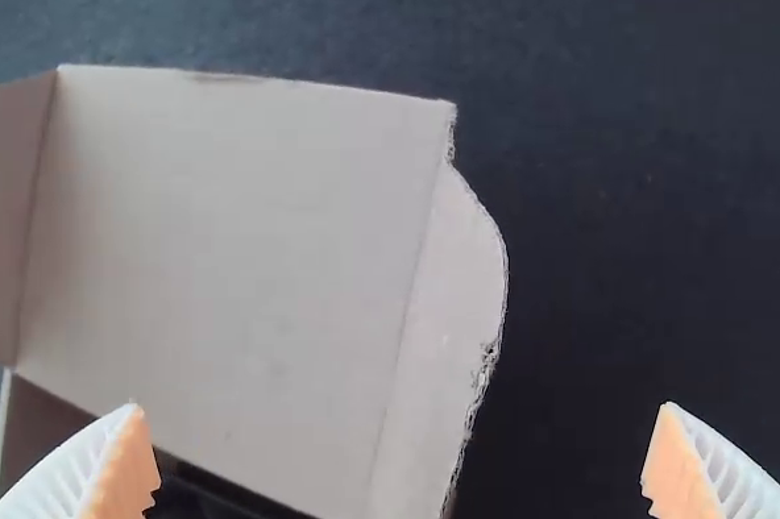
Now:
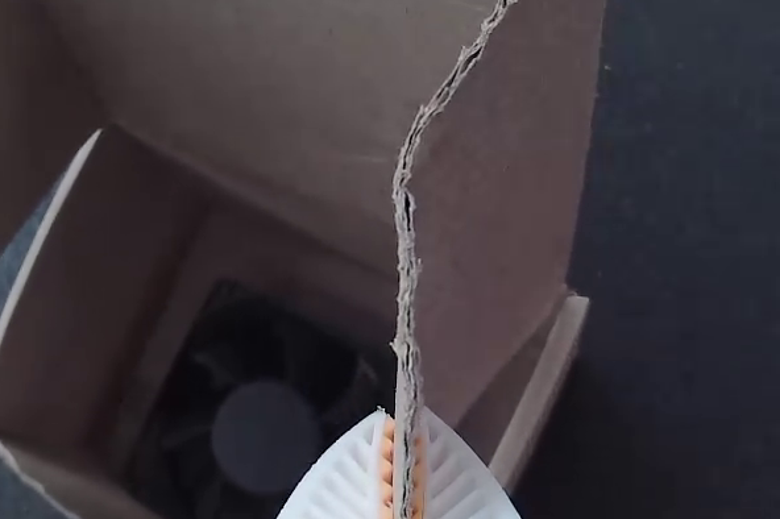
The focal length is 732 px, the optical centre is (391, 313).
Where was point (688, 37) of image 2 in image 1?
[551, 120]
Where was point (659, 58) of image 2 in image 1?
[518, 157]
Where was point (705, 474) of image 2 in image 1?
out of view
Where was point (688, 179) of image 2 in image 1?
[555, 297]
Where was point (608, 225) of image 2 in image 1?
hidden
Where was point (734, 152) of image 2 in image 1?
[605, 254]
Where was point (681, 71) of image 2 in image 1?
[544, 167]
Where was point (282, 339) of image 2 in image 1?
[203, 512]
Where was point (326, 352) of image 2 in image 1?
out of view
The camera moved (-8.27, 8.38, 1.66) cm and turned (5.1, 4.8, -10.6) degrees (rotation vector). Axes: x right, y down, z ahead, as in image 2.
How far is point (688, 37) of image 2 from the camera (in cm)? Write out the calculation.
Match in image 1: (551, 120)
Lens distortion: too large to triangulate
Depth ≈ 28.6 cm
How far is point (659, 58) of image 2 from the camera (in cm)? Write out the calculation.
Match in image 1: (518, 157)
Lens distortion: too large to triangulate
Depth ≈ 28.6 cm
